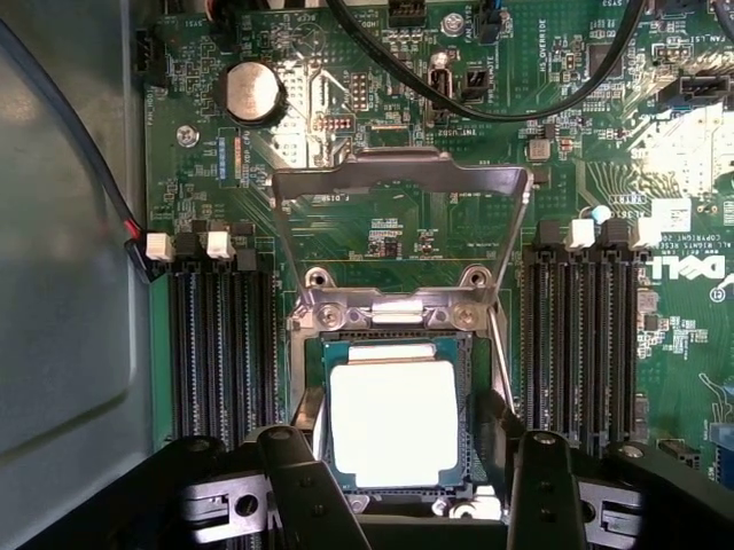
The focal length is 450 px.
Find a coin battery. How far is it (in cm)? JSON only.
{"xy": [254, 92], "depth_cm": 15.7}
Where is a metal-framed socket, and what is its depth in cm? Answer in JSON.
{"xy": [390, 312], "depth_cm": 15.4}
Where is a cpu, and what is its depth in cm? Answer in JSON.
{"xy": [392, 424], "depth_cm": 15.1}
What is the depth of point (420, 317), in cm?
15.4
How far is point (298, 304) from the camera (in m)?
0.160
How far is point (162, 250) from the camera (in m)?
0.146
